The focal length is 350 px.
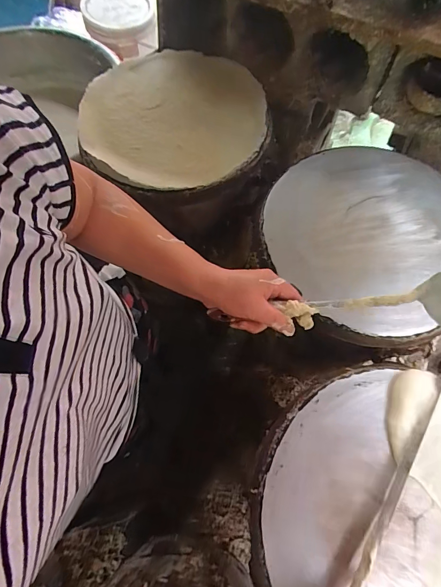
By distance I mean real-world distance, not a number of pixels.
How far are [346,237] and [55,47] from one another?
3.464 ft

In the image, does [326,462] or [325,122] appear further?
[325,122]

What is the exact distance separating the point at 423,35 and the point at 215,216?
45.8 cm

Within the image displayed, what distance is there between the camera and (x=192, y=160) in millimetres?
660

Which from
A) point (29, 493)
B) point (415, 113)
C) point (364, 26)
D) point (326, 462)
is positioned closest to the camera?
point (29, 493)

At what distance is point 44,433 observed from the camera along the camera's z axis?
28.1 cm

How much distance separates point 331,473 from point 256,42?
874mm

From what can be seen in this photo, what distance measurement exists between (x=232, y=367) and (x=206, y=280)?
102.7cm

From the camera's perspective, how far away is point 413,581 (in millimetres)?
414

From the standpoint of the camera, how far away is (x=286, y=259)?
22.92 inches

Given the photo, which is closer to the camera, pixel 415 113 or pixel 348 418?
pixel 348 418

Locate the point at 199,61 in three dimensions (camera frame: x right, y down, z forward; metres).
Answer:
(-0.046, -0.504, 0.757)

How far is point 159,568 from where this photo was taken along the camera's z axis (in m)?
0.65

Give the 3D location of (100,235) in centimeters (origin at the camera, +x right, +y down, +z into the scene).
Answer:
(-13.9, -6.7, 41.1)

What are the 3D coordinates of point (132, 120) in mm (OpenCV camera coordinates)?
(-174, -342, 696)

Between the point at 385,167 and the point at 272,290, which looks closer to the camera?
the point at 272,290

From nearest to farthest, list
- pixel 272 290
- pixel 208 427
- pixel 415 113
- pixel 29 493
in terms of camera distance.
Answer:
pixel 29 493 → pixel 272 290 → pixel 415 113 → pixel 208 427

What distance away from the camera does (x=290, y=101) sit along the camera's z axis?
825mm

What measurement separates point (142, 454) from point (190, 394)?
9.86 inches

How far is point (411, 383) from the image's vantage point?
48.3cm

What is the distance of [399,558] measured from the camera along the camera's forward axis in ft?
1.38

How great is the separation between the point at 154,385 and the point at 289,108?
92.6 centimetres

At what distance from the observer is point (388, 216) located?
59.9cm
